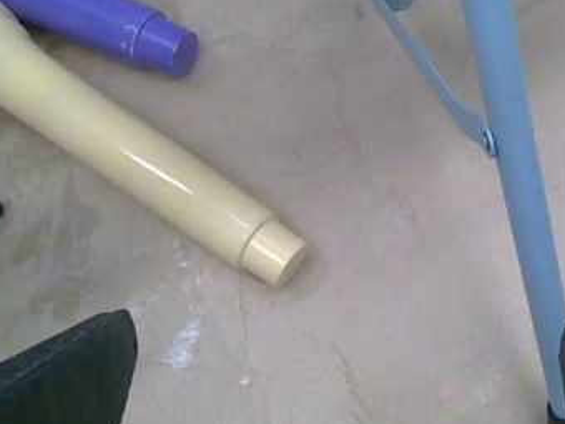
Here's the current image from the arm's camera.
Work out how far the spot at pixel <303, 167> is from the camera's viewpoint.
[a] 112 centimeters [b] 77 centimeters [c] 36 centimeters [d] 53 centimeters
[c]
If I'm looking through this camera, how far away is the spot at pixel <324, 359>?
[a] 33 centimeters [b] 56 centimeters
[a]
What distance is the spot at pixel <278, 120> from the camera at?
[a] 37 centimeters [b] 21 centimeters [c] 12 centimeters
[a]
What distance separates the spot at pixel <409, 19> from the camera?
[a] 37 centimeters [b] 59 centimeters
[a]
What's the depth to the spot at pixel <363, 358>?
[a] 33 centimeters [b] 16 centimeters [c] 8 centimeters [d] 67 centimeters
[a]
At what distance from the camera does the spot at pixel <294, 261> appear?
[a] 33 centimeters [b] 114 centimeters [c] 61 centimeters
[a]
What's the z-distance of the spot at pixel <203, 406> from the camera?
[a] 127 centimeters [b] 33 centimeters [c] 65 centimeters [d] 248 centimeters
[b]
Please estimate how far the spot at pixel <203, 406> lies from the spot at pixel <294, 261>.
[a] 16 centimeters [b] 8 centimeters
[b]
